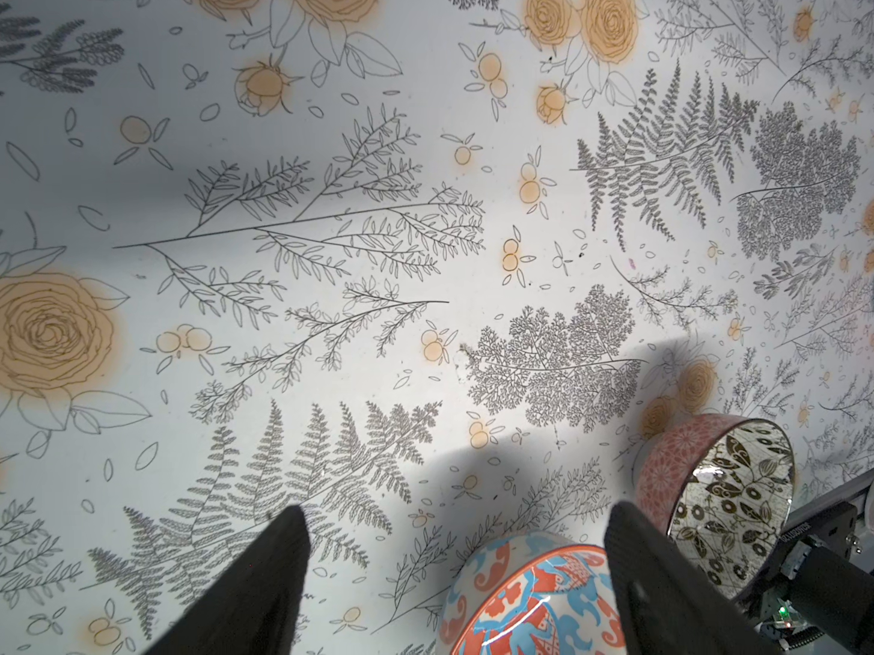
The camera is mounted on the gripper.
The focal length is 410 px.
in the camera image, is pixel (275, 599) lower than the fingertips Yes.
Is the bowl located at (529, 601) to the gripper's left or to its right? Right!
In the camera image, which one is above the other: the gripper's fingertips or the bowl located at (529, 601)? The gripper's fingertips appear above the bowl located at (529, 601) in the camera image.
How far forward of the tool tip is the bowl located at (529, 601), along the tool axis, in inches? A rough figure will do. Something like 3 inches.
